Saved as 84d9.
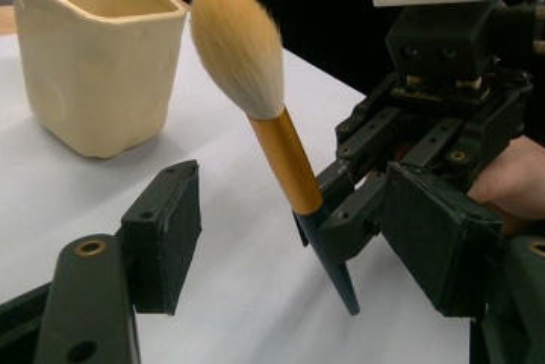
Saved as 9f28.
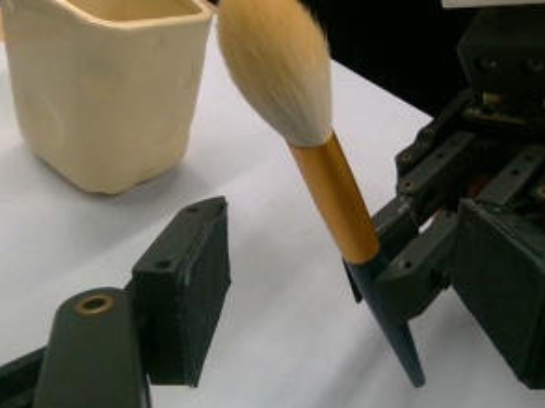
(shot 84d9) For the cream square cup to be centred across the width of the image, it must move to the right.
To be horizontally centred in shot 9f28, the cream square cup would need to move right.
